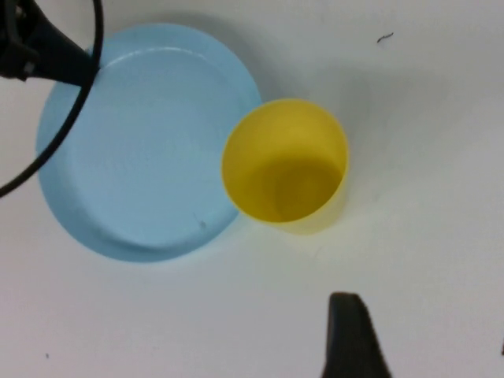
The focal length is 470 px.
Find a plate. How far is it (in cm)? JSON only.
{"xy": [142, 150], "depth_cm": 40.7}
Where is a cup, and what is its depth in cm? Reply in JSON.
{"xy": [285, 164], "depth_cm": 35.6}
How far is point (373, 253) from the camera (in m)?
0.333
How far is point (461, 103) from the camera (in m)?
0.339
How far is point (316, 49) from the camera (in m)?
0.383
